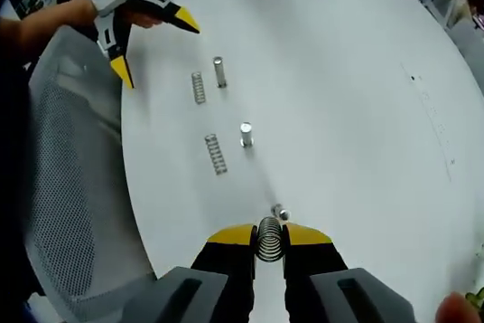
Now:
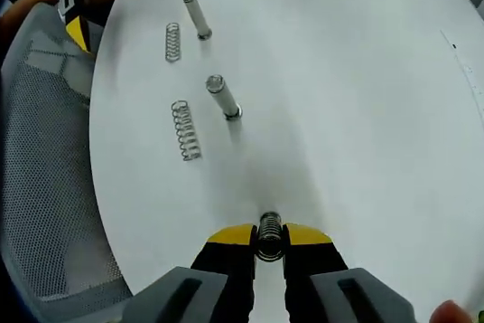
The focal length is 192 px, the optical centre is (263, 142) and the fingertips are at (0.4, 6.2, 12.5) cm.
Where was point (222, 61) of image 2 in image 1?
[238, 106]
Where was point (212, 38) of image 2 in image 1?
[228, 87]
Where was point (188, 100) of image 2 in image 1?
[216, 134]
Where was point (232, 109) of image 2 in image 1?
[248, 140]
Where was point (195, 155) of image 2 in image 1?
[223, 170]
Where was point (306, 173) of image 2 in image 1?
[302, 189]
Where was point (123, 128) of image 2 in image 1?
[161, 152]
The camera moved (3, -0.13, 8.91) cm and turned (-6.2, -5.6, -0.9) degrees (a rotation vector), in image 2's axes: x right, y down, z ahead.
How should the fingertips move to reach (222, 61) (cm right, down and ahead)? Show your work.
In image 1: (238, 106)
Lens distortion: too large to triangulate
Depth by eye ≈ 17.1 cm
Right of the camera ≈ -4.0 cm
Down from the camera ≈ -7.7 cm
Offset = (right, down, depth) - fingertips = (-4.0, -7.7, 17.1) - (0.4, 6.2, 12.5) = (-4.4, -13.9, 4.6) cm
Between the fingers? no
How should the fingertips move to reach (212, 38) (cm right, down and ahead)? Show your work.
In image 1: (228, 87)
Lens distortion: too large to triangulate
Depth by eye ≈ 17.7 cm
Right of the camera ≈ -5.4 cm
Down from the camera ≈ -11.0 cm
Offset = (right, down, depth) - fingertips = (-5.4, -11.0, 17.7) - (0.4, 6.2, 12.5) = (-5.8, -17.2, 5.2) cm
Between the fingers? no
